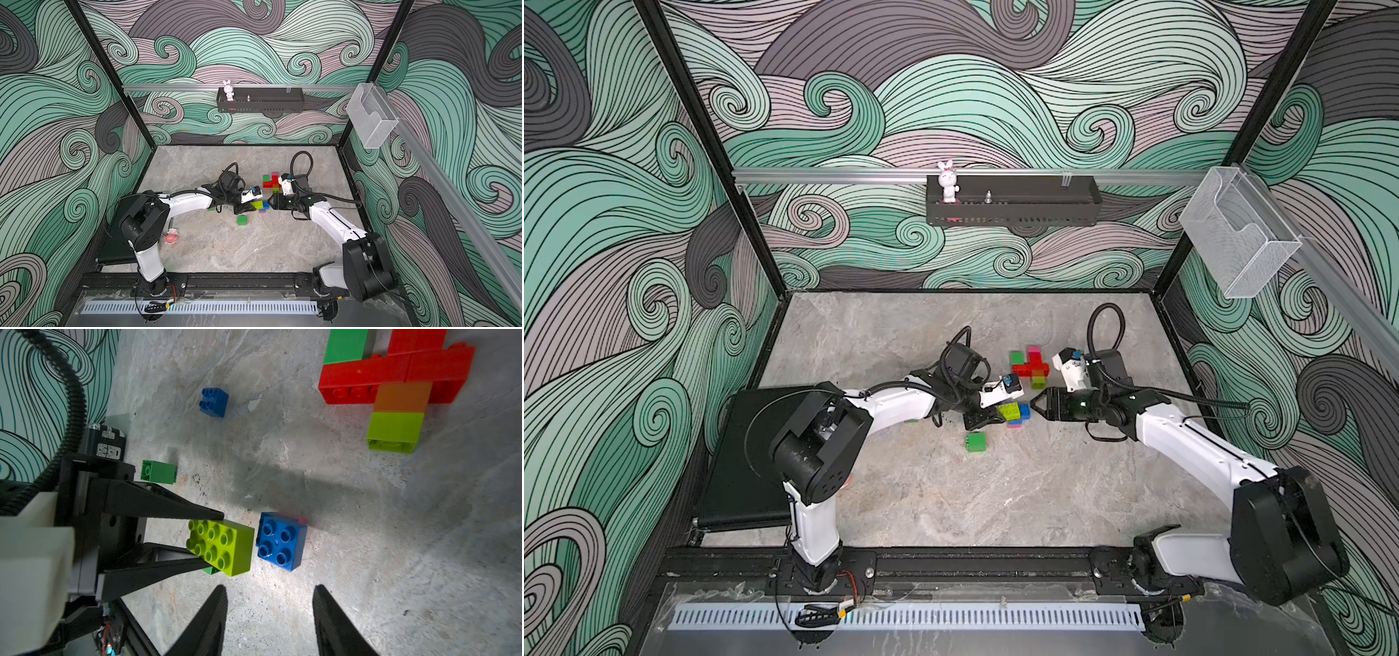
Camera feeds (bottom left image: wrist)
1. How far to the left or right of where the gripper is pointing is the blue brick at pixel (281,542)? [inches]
0.5 inches right
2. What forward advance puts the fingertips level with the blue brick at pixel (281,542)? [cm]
5.5 centimeters
